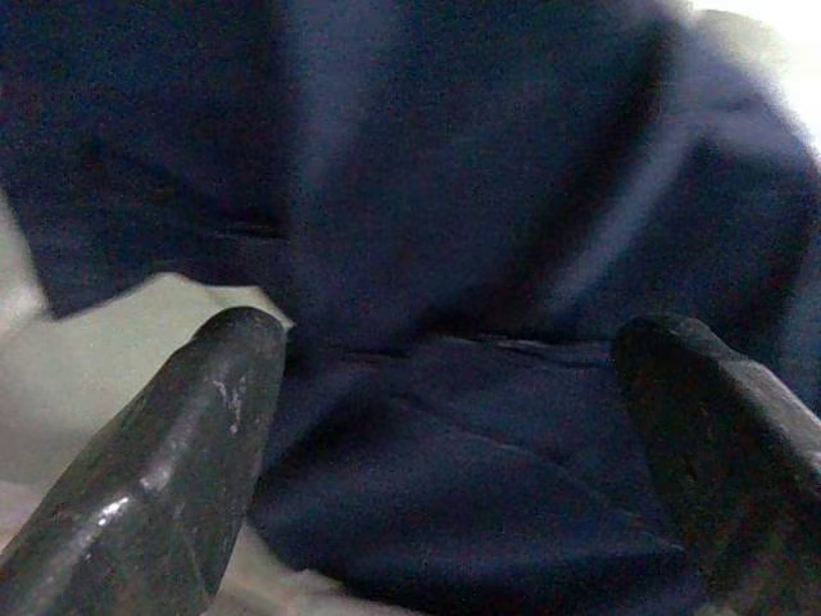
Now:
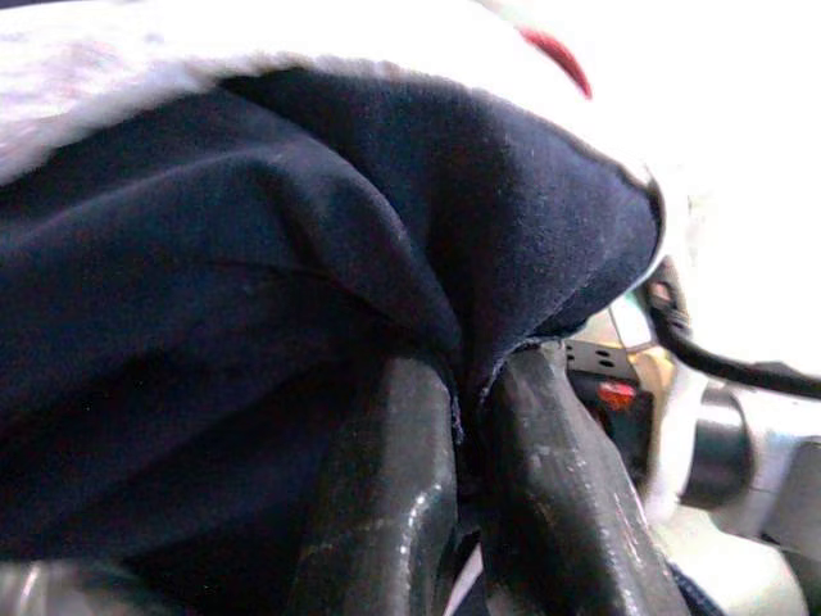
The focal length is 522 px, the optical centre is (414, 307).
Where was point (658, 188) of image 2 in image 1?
out of view
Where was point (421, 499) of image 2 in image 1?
moved
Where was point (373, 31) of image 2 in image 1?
out of view
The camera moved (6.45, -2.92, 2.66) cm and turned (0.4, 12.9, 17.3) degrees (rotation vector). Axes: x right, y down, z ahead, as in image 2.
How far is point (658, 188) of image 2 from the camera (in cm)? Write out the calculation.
Match in image 1: out of view, so can't triangulate
Depth ≈ 9.4 cm
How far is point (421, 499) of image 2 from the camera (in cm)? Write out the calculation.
Match in image 1: it moved, so can't triangulate
Depth ≈ 5.6 cm
